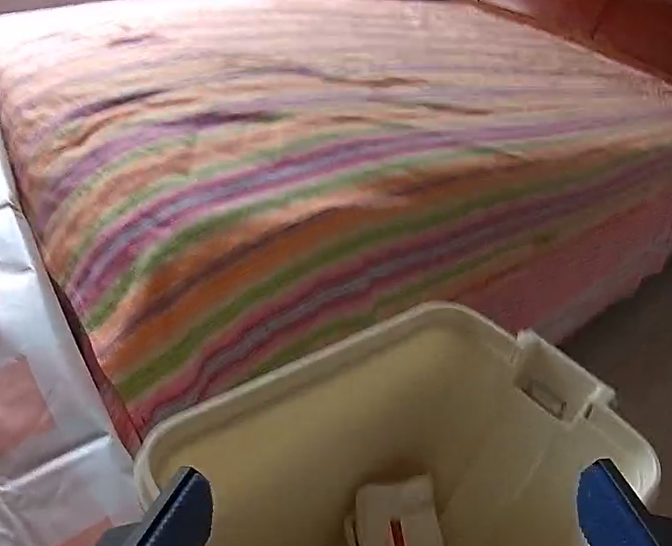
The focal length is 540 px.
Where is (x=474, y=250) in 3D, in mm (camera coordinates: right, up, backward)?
(139, 24, -534)

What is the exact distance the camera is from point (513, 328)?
67.6cm

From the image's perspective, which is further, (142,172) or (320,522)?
(142,172)

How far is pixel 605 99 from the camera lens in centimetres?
105.0

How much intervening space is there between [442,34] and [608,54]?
0.935 meters

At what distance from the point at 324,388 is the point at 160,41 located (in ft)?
2.564

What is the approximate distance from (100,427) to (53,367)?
1.96 inches

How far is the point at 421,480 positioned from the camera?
1.162 feet

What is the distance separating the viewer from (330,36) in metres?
1.021

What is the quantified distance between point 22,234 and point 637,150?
0.870 m

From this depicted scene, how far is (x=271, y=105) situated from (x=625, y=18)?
1866 mm

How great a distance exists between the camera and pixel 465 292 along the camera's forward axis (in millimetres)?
553

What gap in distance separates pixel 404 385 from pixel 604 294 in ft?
2.487

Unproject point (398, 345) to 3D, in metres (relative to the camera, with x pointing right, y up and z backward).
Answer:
(0.035, -0.040, -0.300)

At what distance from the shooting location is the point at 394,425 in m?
0.315

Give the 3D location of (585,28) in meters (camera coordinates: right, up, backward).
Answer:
(0.973, 1.020, -1.867)

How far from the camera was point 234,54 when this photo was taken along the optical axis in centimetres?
78.6

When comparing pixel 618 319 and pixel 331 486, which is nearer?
pixel 331 486

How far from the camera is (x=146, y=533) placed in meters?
0.088

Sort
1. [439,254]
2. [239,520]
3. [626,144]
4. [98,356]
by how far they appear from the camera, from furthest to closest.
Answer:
[626,144]
[439,254]
[98,356]
[239,520]

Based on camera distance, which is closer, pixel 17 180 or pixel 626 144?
pixel 17 180

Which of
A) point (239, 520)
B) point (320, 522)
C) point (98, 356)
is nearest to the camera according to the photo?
point (239, 520)

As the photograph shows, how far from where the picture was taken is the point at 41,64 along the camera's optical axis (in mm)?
730
